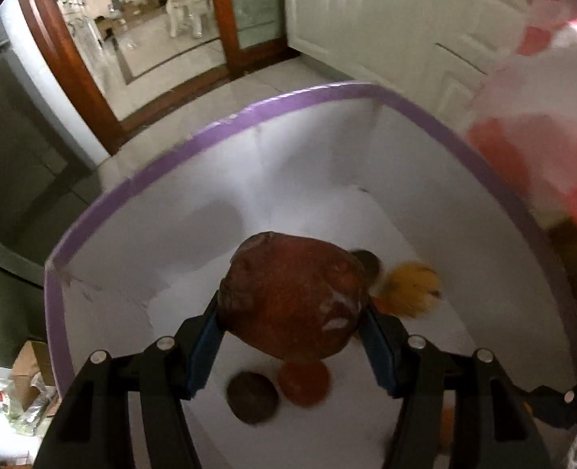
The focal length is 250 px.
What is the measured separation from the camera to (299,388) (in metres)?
0.135

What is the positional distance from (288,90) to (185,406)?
1.174 m

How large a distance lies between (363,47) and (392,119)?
880 mm

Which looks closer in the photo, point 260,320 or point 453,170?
point 260,320

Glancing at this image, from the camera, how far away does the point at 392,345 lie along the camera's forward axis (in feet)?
0.239

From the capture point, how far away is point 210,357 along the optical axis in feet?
0.272

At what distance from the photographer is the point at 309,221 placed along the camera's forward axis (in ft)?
0.687

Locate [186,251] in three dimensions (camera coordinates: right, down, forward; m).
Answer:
(-0.076, 0.012, 0.173)

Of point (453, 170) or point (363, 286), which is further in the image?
point (453, 170)

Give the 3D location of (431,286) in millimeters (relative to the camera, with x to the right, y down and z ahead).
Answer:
(95, 35, 143)

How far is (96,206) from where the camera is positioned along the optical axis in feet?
0.320

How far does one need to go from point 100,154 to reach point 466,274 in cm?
133.2

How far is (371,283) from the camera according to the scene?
165 millimetres

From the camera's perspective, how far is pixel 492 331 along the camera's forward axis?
0.132m

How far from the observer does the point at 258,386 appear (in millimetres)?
141

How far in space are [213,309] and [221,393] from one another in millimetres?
110

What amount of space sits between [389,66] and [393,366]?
949 millimetres

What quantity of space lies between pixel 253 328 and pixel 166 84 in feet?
5.084

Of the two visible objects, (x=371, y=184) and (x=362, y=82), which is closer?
(x=362, y=82)

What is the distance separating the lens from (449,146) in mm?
113

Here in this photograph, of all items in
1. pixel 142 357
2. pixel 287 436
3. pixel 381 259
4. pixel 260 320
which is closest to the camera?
pixel 142 357

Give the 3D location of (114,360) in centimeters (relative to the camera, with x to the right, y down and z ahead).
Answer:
(-6.3, 4.5, 6.4)

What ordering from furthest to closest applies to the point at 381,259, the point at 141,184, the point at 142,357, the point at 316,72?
the point at 316,72
the point at 381,259
the point at 141,184
the point at 142,357
